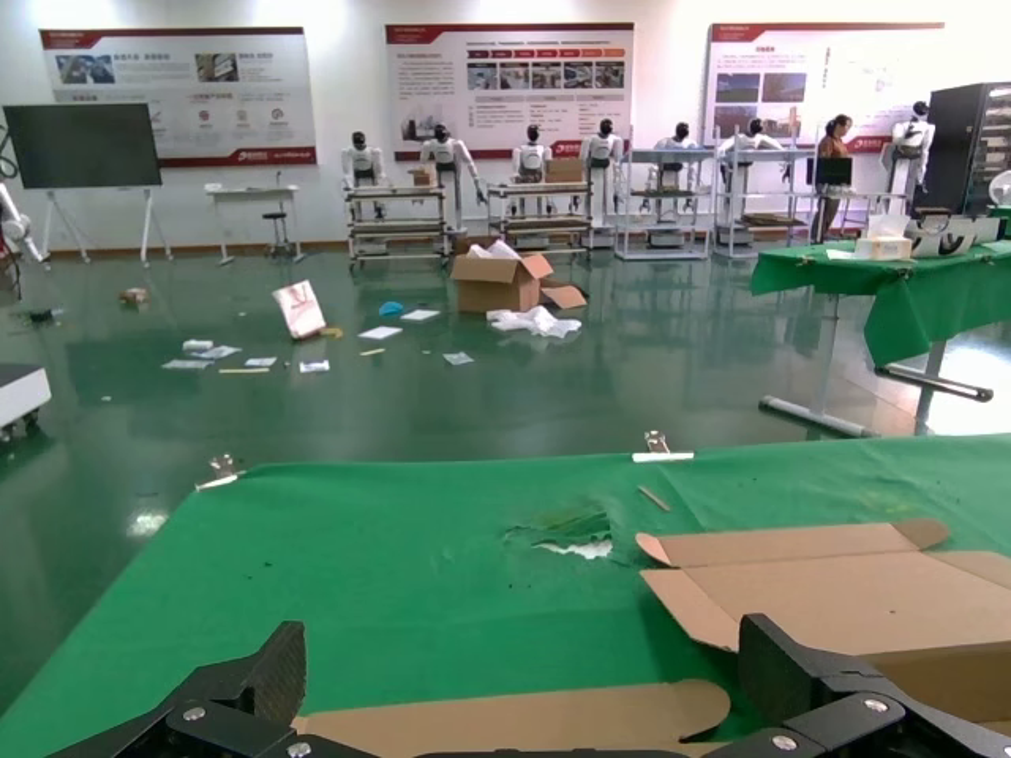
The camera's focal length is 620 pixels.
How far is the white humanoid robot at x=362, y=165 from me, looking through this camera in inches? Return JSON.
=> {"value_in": 276.7}
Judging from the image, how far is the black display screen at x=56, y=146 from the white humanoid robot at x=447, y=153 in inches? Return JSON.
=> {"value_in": 161.4}
